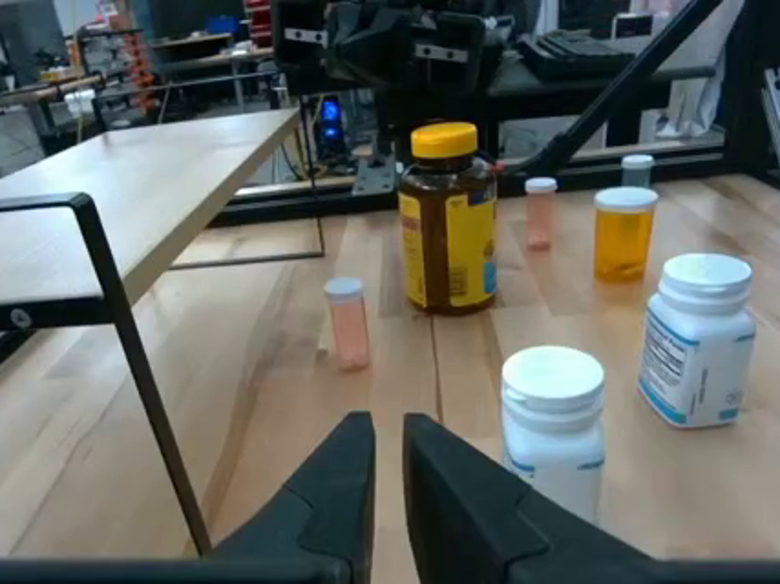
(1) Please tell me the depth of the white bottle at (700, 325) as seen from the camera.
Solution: That's 30.0cm.
